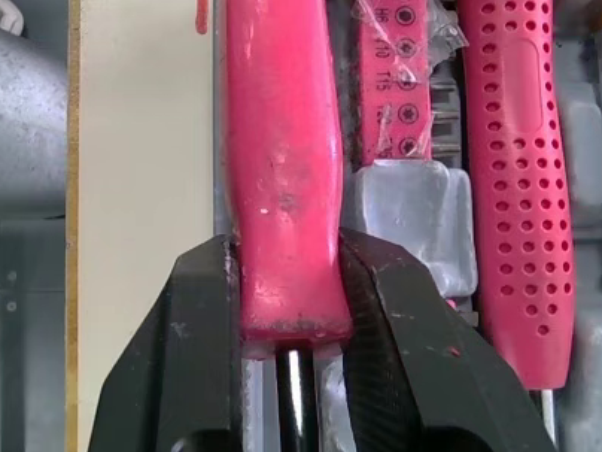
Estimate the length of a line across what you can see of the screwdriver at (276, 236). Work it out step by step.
True span ≈ 1.6 cm
Edge pixels: (237, 240), (338, 231)
Apparent span = √((338 − 237)² + (240 − 231)²) = 101 px
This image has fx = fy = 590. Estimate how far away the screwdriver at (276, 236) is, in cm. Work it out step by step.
Depth = focal length × true span / apparent span = 590 × 1.6 / 101 = 9.3 cm
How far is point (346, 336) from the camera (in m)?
0.084
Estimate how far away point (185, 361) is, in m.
0.065
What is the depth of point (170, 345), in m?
0.067
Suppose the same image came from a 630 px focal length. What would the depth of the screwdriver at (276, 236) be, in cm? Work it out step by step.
Depth = focal length × true span / apparent span = 630 × 1.6 / 101 = 10.0 cm
